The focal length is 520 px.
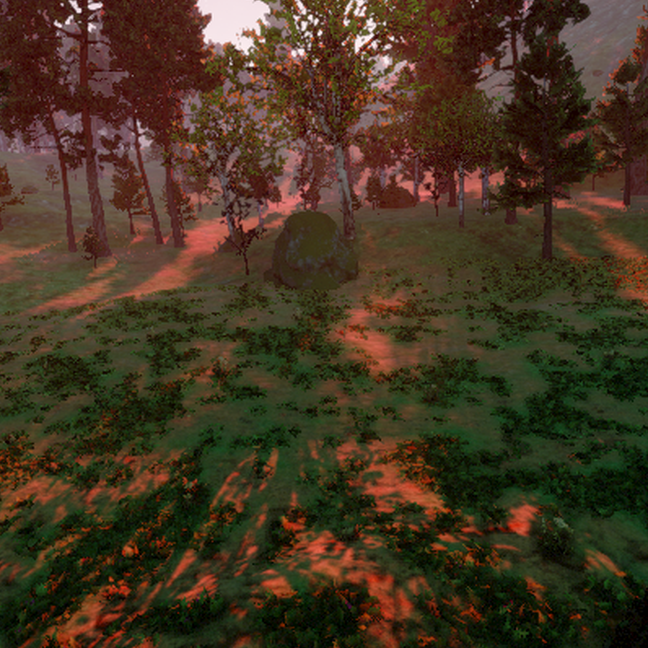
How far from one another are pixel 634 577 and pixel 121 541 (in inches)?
461

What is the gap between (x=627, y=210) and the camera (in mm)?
42094

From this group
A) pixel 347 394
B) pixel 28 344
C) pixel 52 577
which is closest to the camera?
pixel 52 577

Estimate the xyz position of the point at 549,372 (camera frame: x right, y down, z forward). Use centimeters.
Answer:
(916, 183, 2267)

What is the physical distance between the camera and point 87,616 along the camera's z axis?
1116 centimetres

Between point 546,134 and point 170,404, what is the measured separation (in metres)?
28.8

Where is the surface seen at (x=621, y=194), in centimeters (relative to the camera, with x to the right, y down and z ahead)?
(2871, -1292, 5256)

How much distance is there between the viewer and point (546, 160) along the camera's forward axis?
3437 centimetres

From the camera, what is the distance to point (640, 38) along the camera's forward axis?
167ft

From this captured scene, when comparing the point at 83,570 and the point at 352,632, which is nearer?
the point at 352,632

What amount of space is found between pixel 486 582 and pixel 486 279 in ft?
88.0

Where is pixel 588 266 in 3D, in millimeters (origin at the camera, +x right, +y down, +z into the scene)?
(16595, -3876, 34461)

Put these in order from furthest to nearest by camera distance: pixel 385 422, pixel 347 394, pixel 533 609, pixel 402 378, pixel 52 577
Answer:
pixel 402 378 → pixel 347 394 → pixel 385 422 → pixel 52 577 → pixel 533 609

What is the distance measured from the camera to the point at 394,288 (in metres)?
35.2

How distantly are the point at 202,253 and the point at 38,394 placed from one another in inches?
1137

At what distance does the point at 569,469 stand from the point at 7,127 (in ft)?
161

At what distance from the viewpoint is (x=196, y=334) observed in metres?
27.9

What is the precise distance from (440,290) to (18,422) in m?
25.1

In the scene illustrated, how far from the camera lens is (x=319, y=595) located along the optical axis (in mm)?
10320

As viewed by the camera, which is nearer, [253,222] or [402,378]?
[402,378]

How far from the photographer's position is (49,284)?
39.5 m

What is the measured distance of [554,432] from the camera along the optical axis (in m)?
18.3

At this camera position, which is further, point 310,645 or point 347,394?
point 347,394
